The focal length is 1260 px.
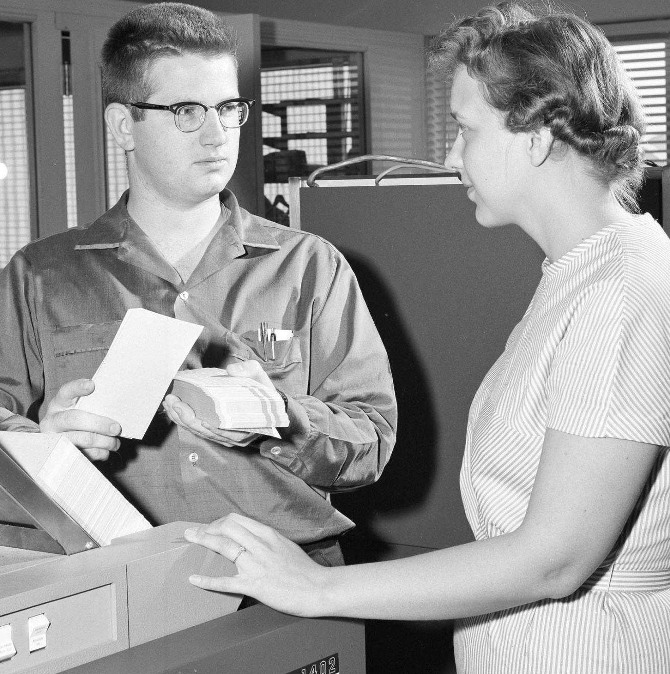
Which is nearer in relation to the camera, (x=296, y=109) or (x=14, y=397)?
(x=14, y=397)

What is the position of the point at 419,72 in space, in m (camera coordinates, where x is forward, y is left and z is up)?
(6.89, -0.46, 1.43)

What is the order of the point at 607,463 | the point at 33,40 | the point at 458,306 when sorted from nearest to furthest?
the point at 607,463, the point at 458,306, the point at 33,40

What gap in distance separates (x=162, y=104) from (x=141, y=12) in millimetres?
129

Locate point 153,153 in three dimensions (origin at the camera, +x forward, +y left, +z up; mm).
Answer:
(1799, 255, 257)

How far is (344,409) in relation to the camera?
1743 millimetres

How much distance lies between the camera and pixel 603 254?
46.7 inches

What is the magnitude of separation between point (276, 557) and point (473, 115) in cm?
47

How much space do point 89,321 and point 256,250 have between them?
26 cm

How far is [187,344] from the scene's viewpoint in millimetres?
1216

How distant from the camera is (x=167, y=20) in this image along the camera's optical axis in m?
1.78

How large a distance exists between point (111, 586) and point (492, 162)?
0.54 meters

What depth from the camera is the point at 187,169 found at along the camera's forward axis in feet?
5.89

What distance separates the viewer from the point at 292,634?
1.10 metres

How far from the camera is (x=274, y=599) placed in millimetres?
1098

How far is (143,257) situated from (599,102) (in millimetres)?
808

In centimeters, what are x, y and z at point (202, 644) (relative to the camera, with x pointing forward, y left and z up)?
(104, 11, -25)

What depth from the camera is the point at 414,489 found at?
2.26 metres

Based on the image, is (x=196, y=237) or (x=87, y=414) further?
(x=196, y=237)

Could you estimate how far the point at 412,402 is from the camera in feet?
7.39

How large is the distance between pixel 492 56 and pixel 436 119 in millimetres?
5805

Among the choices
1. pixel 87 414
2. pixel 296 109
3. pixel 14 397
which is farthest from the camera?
pixel 296 109

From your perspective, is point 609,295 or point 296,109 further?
point 296,109
